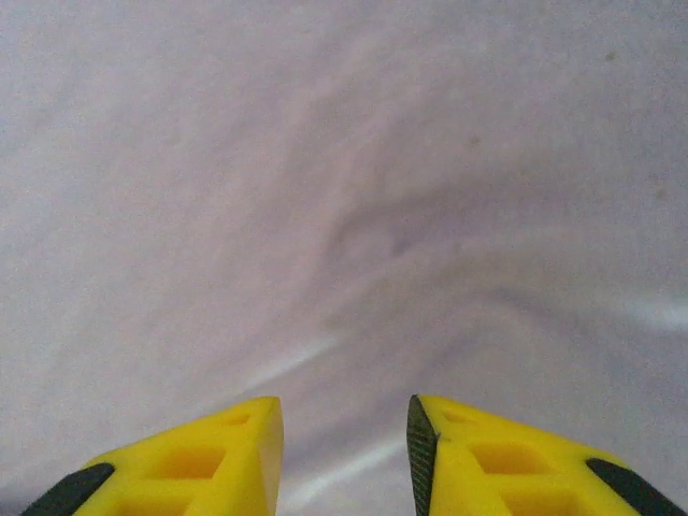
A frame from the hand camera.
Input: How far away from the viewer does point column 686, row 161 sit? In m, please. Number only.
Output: 0.099
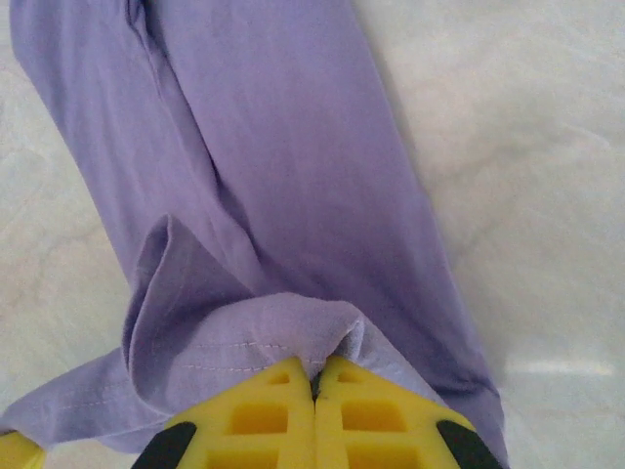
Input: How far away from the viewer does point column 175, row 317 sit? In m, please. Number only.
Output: 0.141
